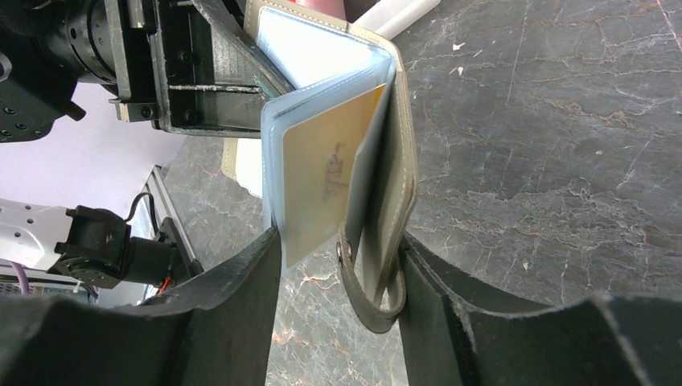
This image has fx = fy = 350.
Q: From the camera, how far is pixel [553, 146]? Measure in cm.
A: 21.1
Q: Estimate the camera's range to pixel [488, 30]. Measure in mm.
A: 270
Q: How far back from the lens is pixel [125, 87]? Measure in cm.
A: 17.3
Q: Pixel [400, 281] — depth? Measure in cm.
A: 12.3
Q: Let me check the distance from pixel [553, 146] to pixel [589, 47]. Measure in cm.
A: 6.7
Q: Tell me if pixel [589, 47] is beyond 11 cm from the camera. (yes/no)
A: Yes.
